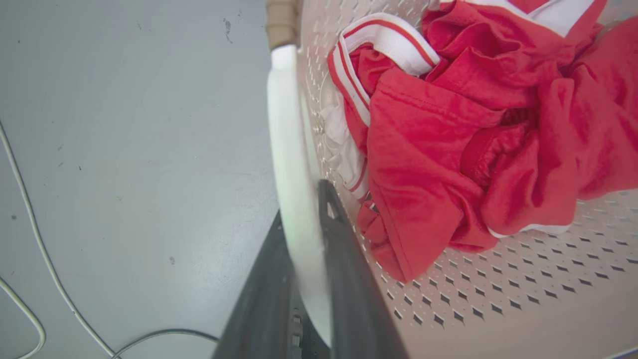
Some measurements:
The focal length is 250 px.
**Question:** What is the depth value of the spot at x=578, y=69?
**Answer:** About 183 mm.

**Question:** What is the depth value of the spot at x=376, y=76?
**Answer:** About 209 mm.

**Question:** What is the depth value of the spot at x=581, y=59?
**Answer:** About 187 mm.

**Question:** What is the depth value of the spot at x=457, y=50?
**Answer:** About 195 mm.

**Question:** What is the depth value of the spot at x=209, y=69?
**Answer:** About 311 mm.

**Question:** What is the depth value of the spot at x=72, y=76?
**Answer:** About 345 mm.

